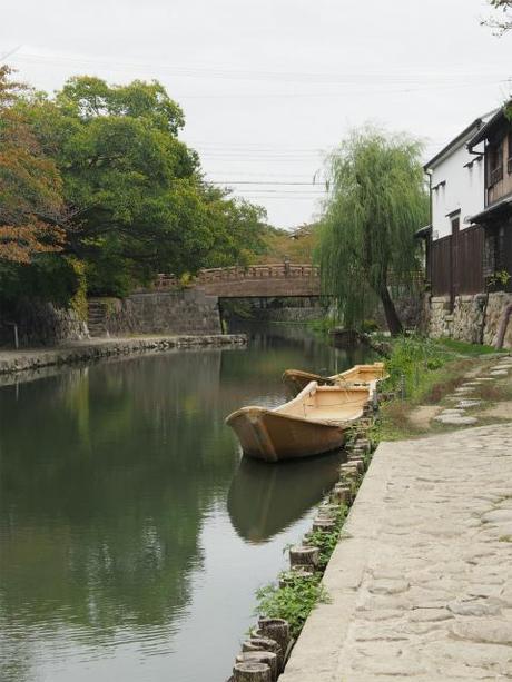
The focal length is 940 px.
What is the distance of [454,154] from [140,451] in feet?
61.0

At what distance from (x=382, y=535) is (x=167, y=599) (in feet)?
6.24

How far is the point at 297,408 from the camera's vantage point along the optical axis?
14172 mm

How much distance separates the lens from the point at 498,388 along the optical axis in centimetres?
1404

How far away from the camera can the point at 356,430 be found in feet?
41.5

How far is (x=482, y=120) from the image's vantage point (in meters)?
25.9

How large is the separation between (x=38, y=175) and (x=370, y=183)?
1264 cm

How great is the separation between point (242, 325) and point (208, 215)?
33388mm

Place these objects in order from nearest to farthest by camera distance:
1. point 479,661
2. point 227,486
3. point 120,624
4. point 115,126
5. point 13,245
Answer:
point 479,661 < point 120,624 < point 227,486 < point 13,245 < point 115,126

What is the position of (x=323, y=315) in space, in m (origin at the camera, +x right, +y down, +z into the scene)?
(4.81, -1.83, 67.00)

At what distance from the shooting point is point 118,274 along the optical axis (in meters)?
37.1

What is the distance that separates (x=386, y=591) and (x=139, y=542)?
4321mm

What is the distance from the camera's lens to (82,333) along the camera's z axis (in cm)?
4175

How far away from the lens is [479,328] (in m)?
25.5

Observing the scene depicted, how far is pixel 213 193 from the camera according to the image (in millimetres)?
56625

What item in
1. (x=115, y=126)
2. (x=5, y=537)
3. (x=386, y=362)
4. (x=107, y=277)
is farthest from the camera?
(x=107, y=277)

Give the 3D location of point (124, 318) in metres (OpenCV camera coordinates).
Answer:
(-6.91, -1.17, 49.19)

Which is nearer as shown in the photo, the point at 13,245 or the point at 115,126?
the point at 13,245

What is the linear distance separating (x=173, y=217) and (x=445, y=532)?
83.4 ft

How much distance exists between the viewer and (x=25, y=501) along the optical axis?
36.0ft

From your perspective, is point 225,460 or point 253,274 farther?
point 253,274

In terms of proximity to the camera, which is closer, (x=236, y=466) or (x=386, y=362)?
(x=236, y=466)

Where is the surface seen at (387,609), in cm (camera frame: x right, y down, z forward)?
(69, 140, 490)
